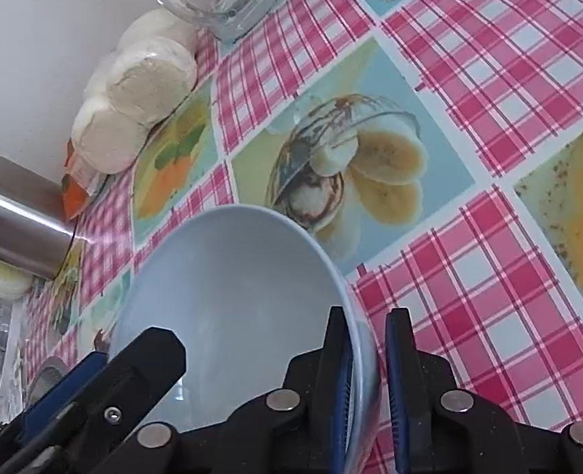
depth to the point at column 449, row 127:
15.4 cm
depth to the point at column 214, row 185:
26.4 cm
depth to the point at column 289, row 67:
24.6 cm
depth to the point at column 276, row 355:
15.3 cm
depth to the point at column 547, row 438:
6.5 cm
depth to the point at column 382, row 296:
15.3 cm
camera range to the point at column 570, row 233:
10.9 cm
